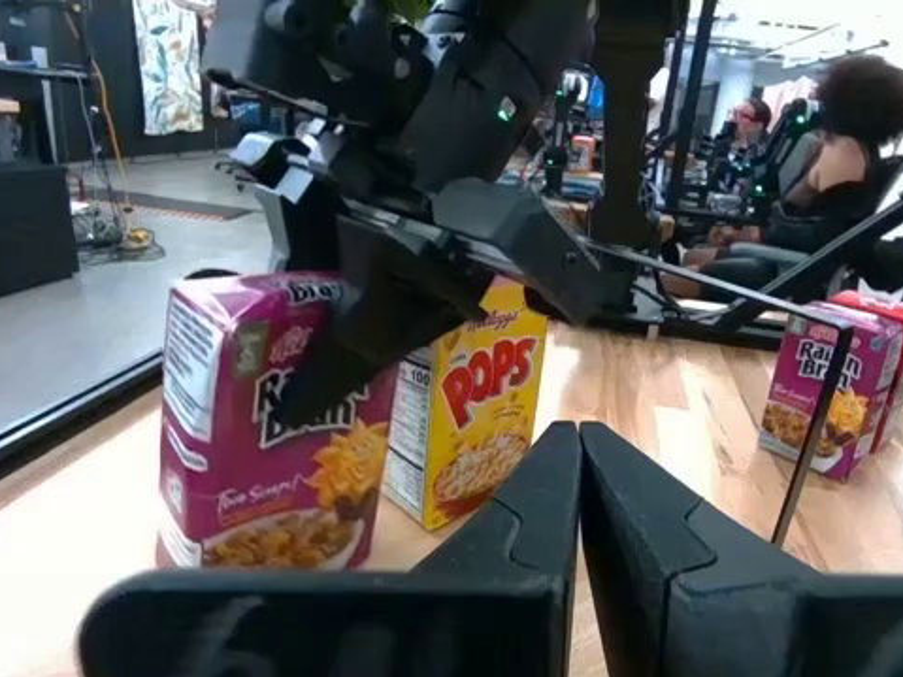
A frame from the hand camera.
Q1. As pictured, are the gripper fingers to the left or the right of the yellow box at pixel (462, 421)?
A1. right

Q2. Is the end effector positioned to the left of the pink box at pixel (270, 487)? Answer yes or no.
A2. No.

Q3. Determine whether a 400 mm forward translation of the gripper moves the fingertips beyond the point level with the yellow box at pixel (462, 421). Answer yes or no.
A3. Yes.

